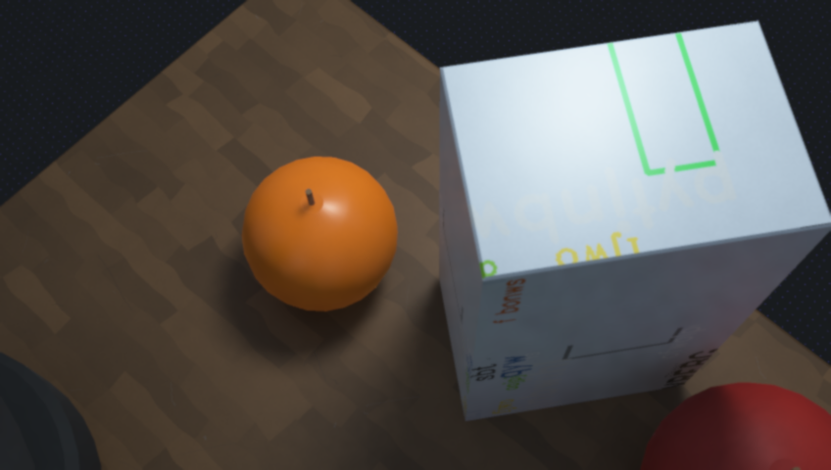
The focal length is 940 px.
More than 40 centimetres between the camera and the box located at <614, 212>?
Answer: no
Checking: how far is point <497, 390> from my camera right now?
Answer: Close to 35.3 centimetres.
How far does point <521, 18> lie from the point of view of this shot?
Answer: 120.1 centimetres from the camera.
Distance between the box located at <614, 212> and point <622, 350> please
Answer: Just about 9.4 centimetres.
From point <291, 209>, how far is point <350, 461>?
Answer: Close to 10.8 centimetres.
